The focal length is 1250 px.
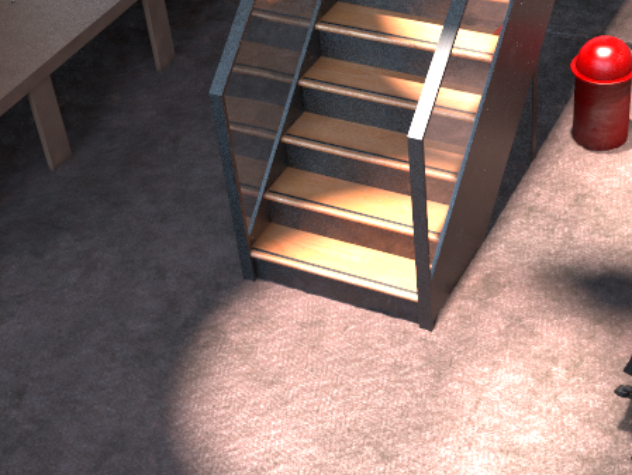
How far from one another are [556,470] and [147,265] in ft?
9.24

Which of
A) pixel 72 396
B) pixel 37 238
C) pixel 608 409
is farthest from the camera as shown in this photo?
pixel 37 238

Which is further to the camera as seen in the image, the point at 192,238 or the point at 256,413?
the point at 192,238

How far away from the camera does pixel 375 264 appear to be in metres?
6.98

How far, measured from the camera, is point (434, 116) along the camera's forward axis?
20.3ft

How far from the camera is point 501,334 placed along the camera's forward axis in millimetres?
6752

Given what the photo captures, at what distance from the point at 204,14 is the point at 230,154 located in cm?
332

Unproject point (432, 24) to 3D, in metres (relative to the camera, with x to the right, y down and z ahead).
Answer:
(0.67, -1.21, 7.16)

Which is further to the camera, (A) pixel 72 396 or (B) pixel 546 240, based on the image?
(B) pixel 546 240

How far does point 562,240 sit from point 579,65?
3.81ft

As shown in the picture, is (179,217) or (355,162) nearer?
(355,162)

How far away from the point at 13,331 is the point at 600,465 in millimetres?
3363

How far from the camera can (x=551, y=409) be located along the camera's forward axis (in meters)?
6.30

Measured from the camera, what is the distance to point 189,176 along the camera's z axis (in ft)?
26.8

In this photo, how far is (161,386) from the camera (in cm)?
671

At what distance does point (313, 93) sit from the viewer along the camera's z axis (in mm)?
7297

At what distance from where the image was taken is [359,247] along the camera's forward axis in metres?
7.11

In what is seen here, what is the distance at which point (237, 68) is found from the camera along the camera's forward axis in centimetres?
664

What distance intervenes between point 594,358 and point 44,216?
141 inches

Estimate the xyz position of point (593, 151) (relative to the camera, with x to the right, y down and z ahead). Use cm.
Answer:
(177, -55, 794)

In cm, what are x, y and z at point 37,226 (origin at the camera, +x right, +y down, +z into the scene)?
(-174, -7, 790)

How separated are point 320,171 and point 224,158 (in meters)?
0.73

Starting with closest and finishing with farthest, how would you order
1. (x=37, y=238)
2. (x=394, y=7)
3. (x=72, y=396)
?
(x=72, y=396) → (x=394, y=7) → (x=37, y=238)
